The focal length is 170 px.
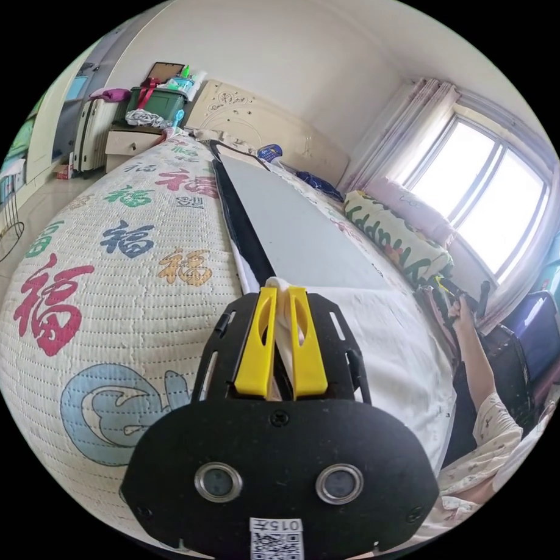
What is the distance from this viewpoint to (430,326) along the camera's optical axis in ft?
1.925

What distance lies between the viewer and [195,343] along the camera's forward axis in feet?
0.505

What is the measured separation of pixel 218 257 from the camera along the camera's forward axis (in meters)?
0.251

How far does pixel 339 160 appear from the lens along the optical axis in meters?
2.074

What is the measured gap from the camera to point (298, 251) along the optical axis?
1.216 feet

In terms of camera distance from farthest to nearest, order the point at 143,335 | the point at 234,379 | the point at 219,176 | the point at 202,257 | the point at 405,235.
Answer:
the point at 405,235 > the point at 219,176 > the point at 202,257 > the point at 143,335 > the point at 234,379

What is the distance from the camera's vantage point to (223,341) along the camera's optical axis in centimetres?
7.9

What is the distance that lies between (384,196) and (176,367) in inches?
68.03

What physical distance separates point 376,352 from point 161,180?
2.103 ft

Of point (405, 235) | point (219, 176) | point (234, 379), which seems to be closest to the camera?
point (234, 379)

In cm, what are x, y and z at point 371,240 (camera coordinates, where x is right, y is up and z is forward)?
(72.2, 32.1, 122.1)

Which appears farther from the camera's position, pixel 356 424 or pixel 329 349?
pixel 329 349

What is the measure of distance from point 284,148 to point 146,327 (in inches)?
91.50

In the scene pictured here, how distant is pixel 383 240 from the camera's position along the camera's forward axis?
1109 millimetres

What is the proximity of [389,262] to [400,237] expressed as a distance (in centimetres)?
23.7

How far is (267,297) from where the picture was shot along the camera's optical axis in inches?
4.25

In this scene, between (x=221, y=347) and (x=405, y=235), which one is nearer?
(x=221, y=347)

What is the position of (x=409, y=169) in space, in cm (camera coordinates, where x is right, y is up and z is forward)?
(159.2, 138.0, 147.5)

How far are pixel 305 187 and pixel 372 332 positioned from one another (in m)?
1.445

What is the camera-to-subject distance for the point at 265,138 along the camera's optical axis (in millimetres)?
1578

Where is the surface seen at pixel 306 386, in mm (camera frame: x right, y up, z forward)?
(10, -42, 59)

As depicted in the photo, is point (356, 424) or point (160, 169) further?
point (160, 169)

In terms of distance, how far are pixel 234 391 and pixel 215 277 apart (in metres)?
0.184
